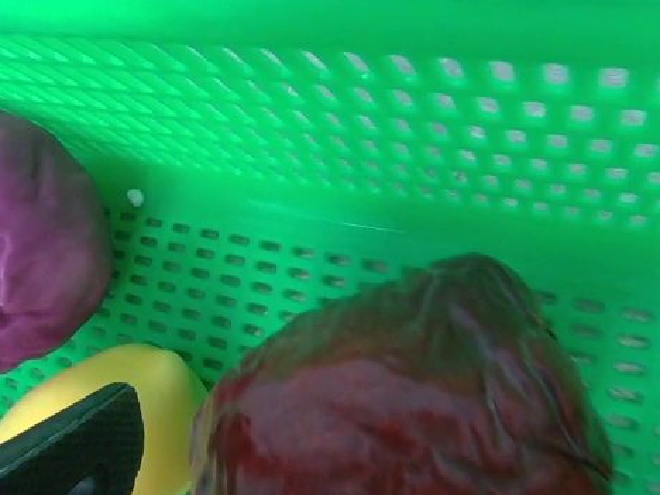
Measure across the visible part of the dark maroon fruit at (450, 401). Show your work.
Real size ≈ 6.7 cm
Endpoints: (208, 401), (590, 401)
Apparent size = 590 - 208 = 382 px
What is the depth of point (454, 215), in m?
0.143
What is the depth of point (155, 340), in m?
0.179
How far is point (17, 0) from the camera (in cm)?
8.7
